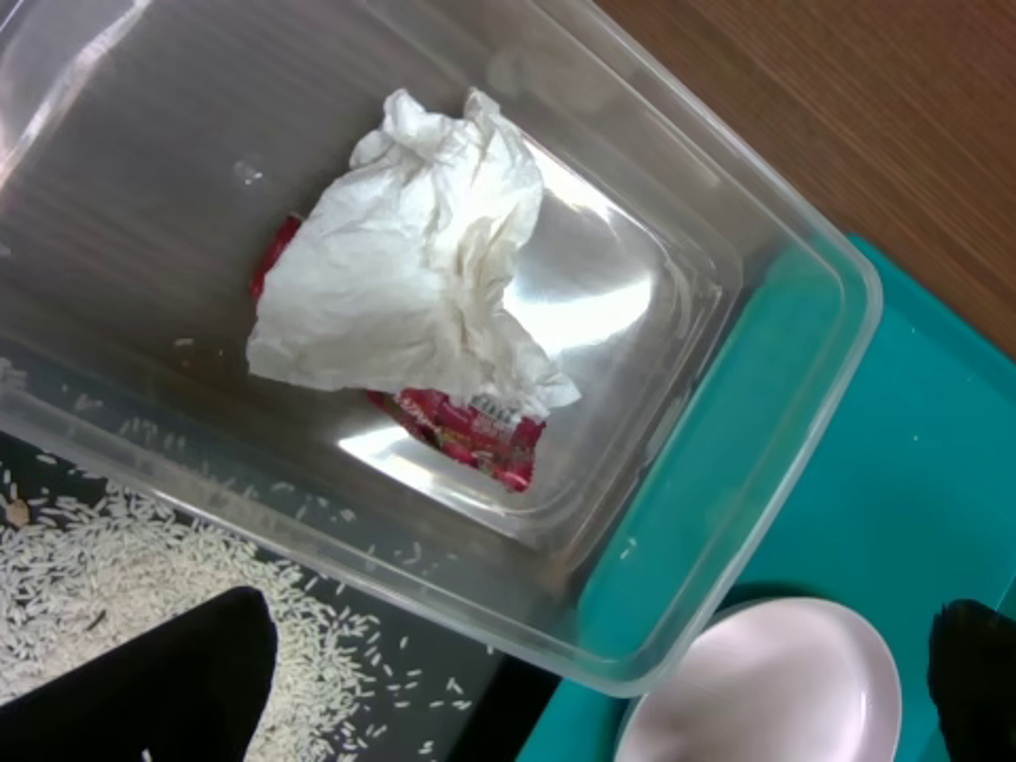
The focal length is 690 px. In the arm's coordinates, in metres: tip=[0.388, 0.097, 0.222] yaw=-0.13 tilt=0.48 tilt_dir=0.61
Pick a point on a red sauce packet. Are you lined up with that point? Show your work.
Red sauce packet: at (487, 437)
Where the gripper would land: (436, 407)
Offset right in the picture: about 0.020 m
Offset up in the picture: about -0.014 m
Picture right, in the arm's axes = (cos(yaw), sin(yaw)) = (cos(-0.13), sin(-0.13)) = (0.992, -0.130)
Picture up, in the arm's axes = (-sin(yaw), cos(yaw)) = (0.130, 0.992)
Move = offset right * picture right + offset up * picture up = 0.020 * (0.992, -0.130) + (-0.014) * (0.130, 0.992) = (0.018, -0.016) m
Goal = tip + move = (0.388, 0.097) + (0.018, -0.016) = (0.406, 0.081) m
Distance to move = sqrt(0.018^2 + (-0.016)^2) = 0.024 m
Lined up (within 0.02 m)? 0.024 >= 0.02, so no
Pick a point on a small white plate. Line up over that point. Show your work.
Small white plate: at (779, 691)
Where the gripper would land: (436, 407)
Offset right in the picture: about 0.197 m
Offset up in the picture: about -0.186 m
Picture right, in the arm's axes = (cos(yaw), sin(yaw)) = (cos(-0.13), sin(-0.13)) = (0.992, -0.130)
Picture up, in the arm's axes = (-sin(yaw), cos(yaw)) = (0.130, 0.992)
Move = offset right * picture right + offset up * picture up = 0.197 * (0.992, -0.130) + (-0.186) * (0.130, 0.992) = (0.171, -0.210) m
Goal = tip + move = (0.388, 0.097) + (0.171, -0.210) = (0.559, -0.113) m
Distance to move = sqrt(0.171^2 + (-0.210)^2) = 0.271 m
Lined up already (within 0.02 m)? 0.271 >= 0.02, so no
